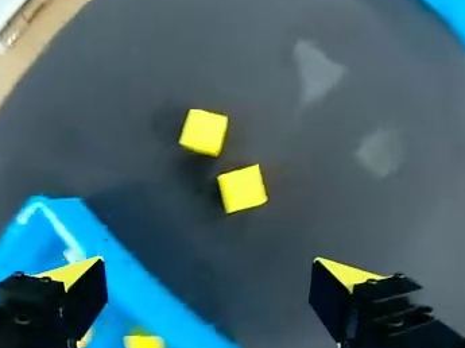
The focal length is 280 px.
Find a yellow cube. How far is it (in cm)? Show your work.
Pixel: (243, 192)
Edge pixels: (221, 195), (263, 183)
Size in the image = √((263 − 221)² + (195 − 183)²) = 44 px
True size ≈ 3.5 cm
Distance from the camera = focal length × true size ÷ size in the image = 280 × 3.5 ÷ 44 = 22.3 cm
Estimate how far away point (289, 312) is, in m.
0.233
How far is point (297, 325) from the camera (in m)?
0.231
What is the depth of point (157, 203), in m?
0.252
